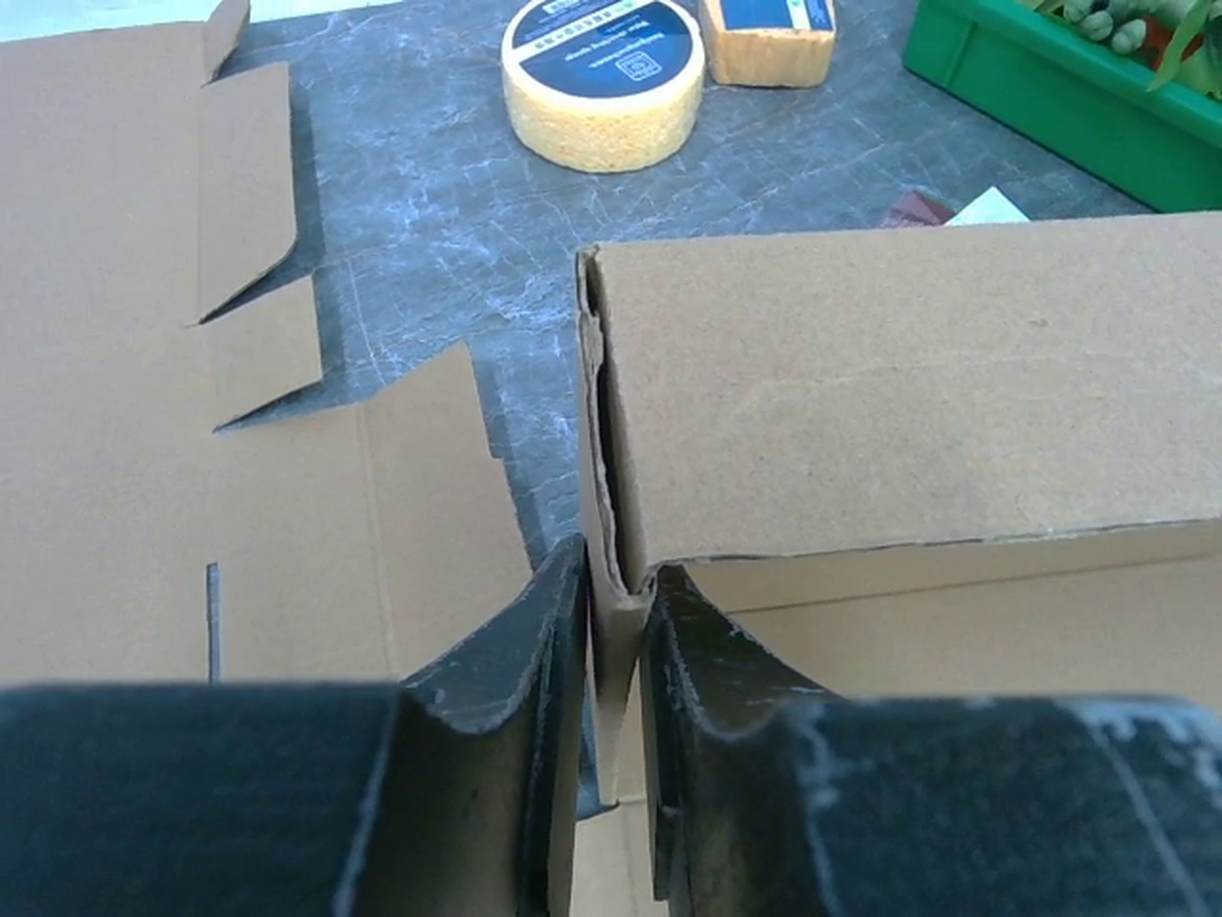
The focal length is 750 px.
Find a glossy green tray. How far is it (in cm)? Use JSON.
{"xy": [1016, 65], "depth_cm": 38.7}
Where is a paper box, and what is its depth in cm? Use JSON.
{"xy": [354, 530], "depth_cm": 29.9}
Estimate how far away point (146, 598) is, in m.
0.285
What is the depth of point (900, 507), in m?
0.094
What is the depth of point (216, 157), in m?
0.393
